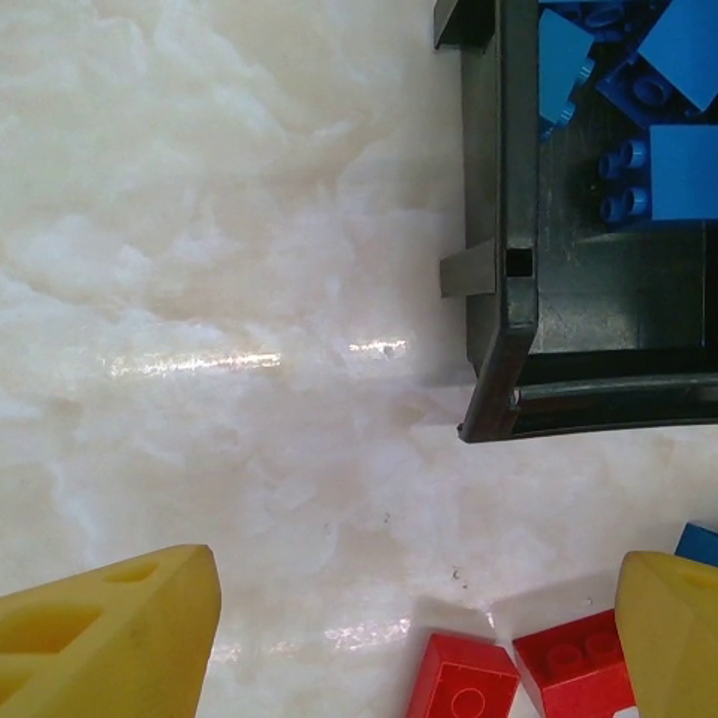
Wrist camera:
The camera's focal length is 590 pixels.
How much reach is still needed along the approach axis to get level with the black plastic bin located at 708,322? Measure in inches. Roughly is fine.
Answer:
6
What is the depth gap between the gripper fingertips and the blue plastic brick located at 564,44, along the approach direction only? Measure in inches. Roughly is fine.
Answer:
6
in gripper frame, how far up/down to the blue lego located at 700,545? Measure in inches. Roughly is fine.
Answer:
4 down
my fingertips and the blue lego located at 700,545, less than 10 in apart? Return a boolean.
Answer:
True
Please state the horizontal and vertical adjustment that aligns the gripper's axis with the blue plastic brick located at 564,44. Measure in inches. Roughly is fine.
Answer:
2 to the right / 3 up
